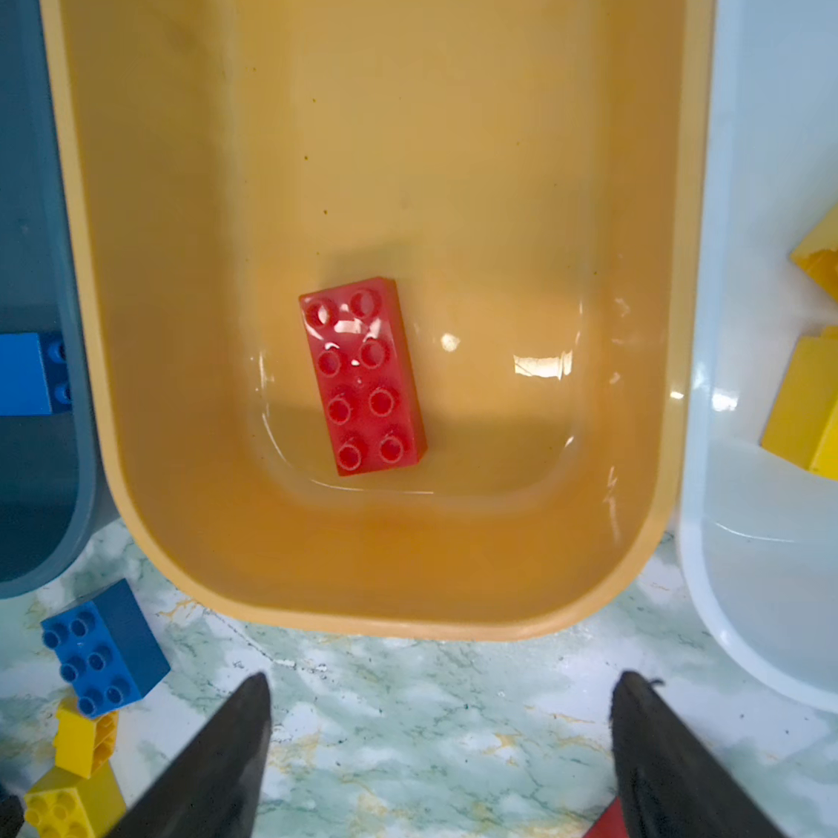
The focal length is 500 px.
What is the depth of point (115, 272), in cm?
14.5
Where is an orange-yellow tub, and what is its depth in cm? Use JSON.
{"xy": [381, 601], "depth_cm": 15.4}
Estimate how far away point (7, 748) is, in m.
0.26
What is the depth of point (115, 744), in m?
0.25
